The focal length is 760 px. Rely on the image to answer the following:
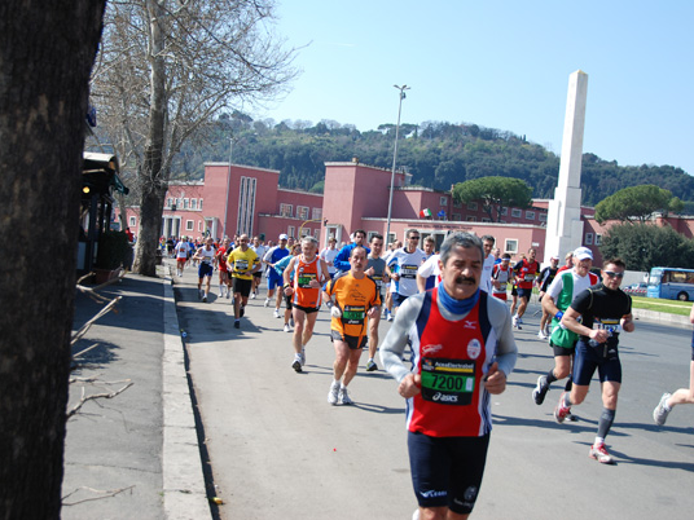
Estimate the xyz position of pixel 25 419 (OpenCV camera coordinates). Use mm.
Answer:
(-982, 488, 2311)

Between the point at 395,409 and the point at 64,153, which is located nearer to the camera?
the point at 64,153

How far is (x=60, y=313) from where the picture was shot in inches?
96.1

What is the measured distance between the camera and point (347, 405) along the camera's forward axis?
28.0 ft

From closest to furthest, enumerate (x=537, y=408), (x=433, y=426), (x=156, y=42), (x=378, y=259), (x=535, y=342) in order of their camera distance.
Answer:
(x=433, y=426), (x=537, y=408), (x=378, y=259), (x=535, y=342), (x=156, y=42)

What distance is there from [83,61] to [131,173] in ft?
141

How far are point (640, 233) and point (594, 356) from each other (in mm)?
71643

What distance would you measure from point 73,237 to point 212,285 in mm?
28487

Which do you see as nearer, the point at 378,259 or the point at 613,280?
the point at 613,280

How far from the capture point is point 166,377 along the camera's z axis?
897cm

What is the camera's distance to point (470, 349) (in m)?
4.00

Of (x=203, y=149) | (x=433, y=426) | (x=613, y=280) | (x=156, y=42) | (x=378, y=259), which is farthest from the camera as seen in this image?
(x=203, y=149)

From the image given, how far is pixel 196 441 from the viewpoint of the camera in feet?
20.5

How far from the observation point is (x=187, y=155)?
121 ft

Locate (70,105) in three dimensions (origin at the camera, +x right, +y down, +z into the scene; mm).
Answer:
(-889, -497, 2437)

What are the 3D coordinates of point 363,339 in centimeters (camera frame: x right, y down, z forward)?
(19, 94, 894)

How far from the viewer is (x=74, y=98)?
246 centimetres

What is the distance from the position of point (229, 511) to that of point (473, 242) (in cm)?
243

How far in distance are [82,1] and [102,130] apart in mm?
38109

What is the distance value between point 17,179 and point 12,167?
0.04m

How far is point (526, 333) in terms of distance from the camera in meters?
18.2

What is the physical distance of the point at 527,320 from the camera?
22700 mm

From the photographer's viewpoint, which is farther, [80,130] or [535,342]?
[535,342]
